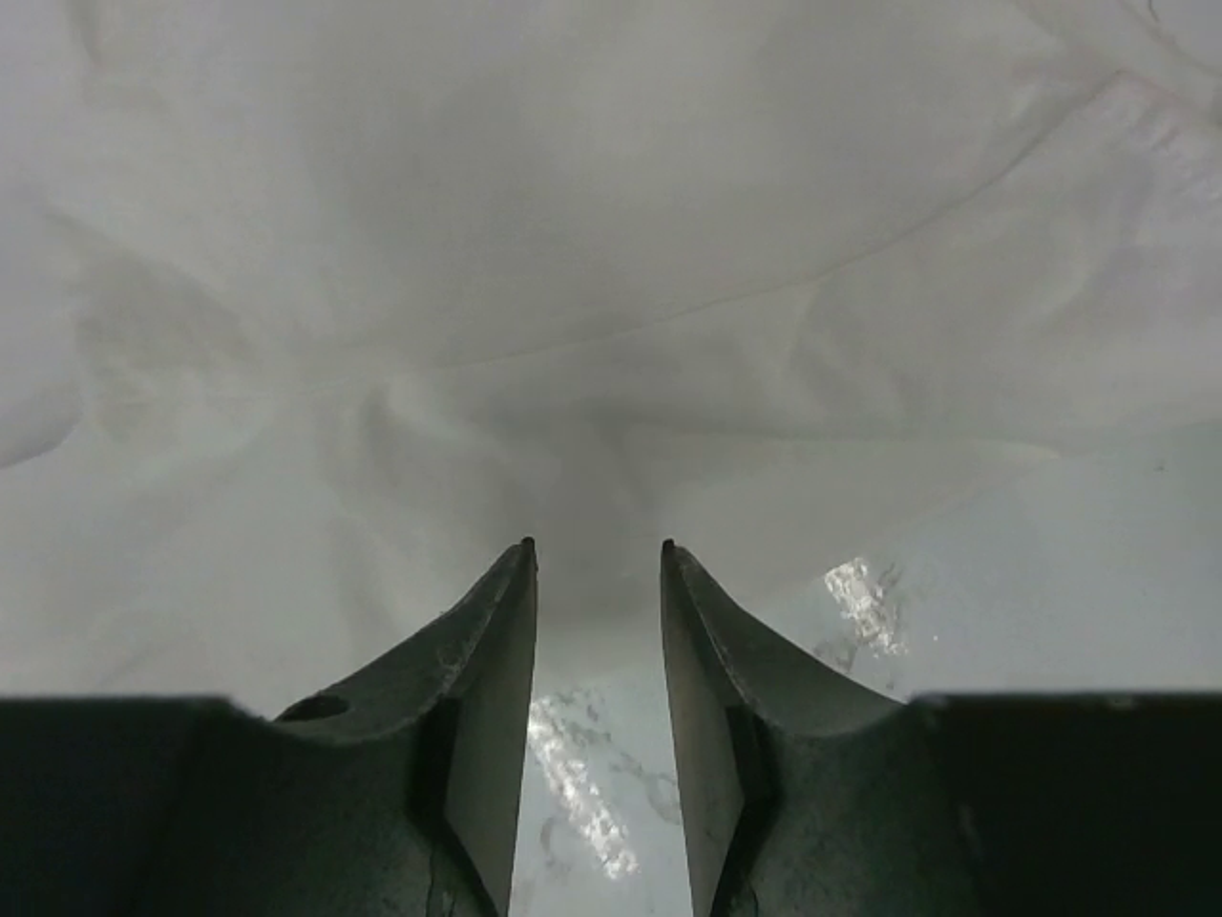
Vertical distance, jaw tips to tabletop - 27 millimetres
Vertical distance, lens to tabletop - 172 millimetres
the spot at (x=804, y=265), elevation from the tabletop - 0 millimetres
